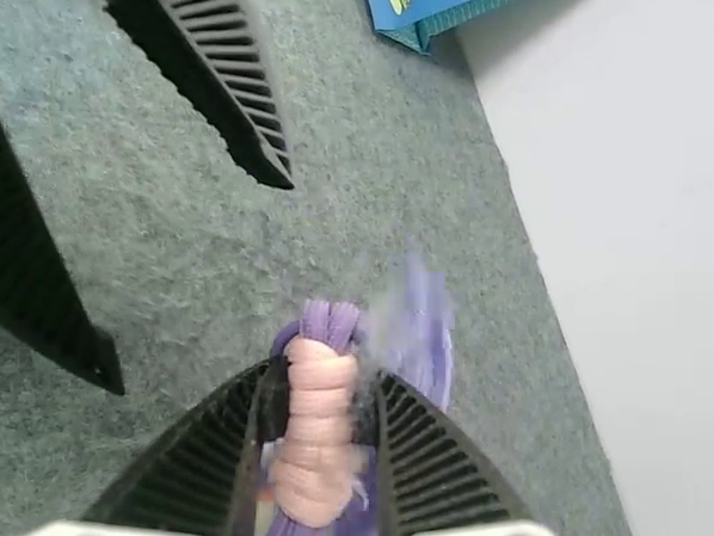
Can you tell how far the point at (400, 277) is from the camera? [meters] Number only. 0.444
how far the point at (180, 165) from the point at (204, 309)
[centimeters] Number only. 10.1
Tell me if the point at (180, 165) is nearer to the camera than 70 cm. yes
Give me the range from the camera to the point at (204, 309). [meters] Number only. 0.331
